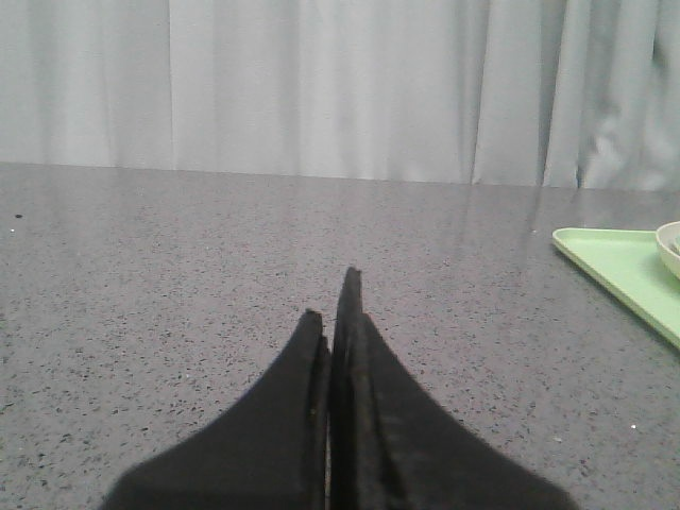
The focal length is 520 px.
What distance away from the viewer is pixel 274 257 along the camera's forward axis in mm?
461

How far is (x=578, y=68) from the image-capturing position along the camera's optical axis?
0.74m

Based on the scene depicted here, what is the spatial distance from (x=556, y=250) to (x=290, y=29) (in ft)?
1.49

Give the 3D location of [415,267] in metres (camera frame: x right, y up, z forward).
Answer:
(0.066, -0.031, 0.456)

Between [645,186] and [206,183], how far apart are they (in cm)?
65.6

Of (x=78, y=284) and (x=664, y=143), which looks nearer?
(x=78, y=284)

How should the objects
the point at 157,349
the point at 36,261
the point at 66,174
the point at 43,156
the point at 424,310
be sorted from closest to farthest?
the point at 157,349 < the point at 424,310 < the point at 36,261 < the point at 66,174 < the point at 43,156

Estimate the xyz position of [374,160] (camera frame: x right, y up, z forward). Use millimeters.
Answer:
(50, 106, 780)

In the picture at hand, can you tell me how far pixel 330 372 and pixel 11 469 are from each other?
18.7 cm

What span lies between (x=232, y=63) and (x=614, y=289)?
55.8 centimetres

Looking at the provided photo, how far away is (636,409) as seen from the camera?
11.02 inches

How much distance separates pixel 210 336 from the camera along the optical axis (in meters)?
0.33

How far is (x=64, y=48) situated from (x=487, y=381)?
0.70 meters

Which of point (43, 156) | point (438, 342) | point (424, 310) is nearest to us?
point (438, 342)

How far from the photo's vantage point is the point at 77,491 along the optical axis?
0.689ft

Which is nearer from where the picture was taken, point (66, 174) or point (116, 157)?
point (66, 174)

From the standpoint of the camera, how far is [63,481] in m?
0.21

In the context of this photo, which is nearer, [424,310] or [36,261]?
[424,310]

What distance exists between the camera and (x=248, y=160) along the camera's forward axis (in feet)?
2.53

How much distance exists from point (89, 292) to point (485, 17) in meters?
0.61

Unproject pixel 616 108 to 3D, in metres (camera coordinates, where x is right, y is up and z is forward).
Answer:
(0.404, 0.180, 0.770)

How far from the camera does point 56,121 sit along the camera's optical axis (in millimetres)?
745

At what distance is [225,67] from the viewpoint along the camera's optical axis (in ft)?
2.39
